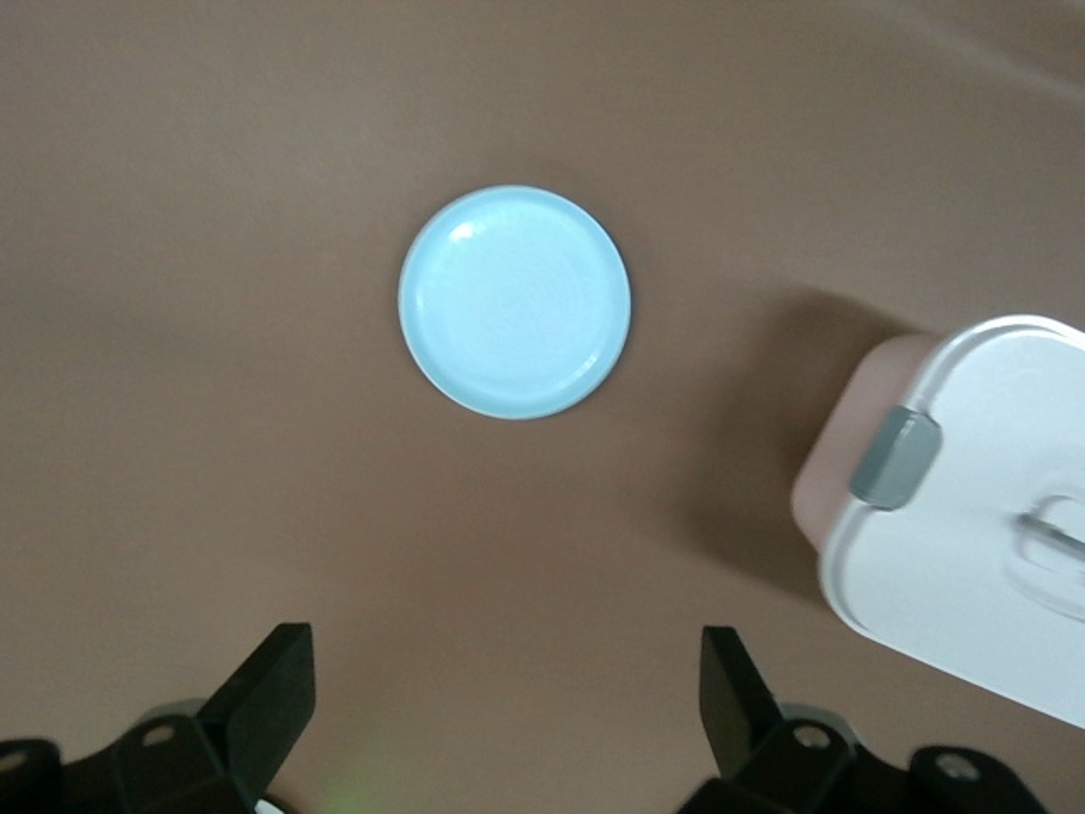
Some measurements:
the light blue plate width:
19 cm
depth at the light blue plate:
54 cm
